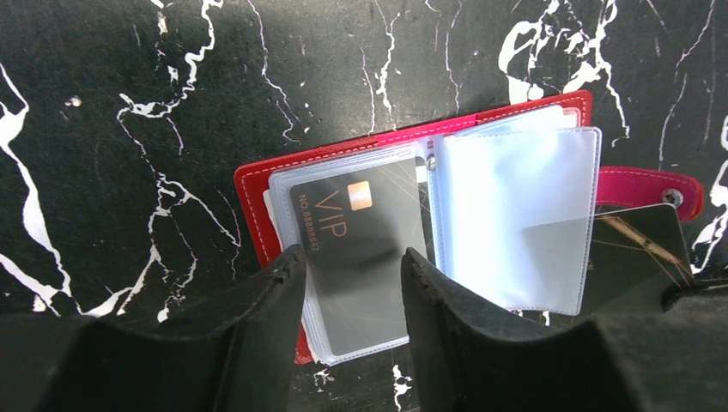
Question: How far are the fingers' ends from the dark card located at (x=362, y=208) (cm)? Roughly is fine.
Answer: It's 2 centimetres.

